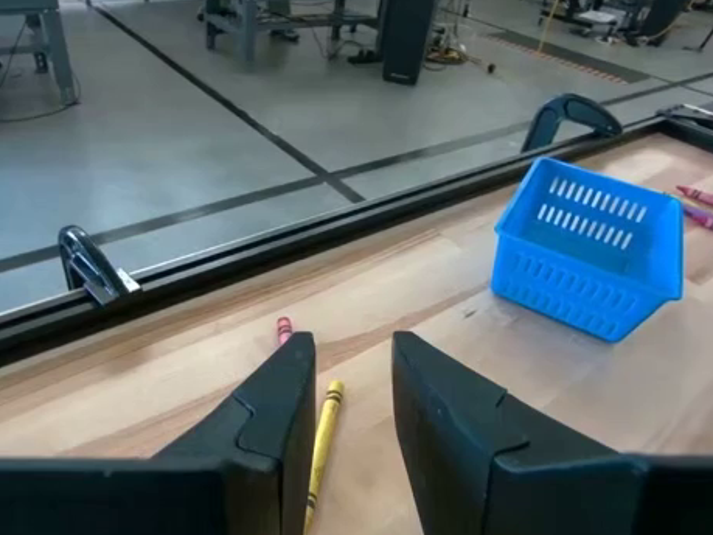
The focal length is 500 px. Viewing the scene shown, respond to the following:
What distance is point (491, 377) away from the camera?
1.037 ft

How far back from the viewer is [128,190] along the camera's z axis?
201.3 cm

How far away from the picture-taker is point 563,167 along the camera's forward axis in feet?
1.46

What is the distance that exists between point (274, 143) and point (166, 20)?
250.4cm

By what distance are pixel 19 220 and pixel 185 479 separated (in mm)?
2112

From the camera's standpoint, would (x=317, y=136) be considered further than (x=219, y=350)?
Yes

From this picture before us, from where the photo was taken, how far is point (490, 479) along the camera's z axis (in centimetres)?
6.3

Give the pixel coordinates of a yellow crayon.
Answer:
[323, 430]

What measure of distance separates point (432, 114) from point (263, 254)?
3.06m

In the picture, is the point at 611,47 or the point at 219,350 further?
the point at 611,47

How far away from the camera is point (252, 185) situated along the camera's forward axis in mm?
2186

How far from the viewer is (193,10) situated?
14.917ft

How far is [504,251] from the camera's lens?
35.1cm

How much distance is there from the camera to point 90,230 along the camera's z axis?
69.16 inches

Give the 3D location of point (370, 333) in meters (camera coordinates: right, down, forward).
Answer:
(0.008, 0.043, 0.328)

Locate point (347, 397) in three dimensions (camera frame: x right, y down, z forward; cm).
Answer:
(-0.6, 7.4, 28.6)

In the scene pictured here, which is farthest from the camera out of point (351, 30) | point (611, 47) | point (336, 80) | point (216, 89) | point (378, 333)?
point (611, 47)

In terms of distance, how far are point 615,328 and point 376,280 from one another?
16.1 cm
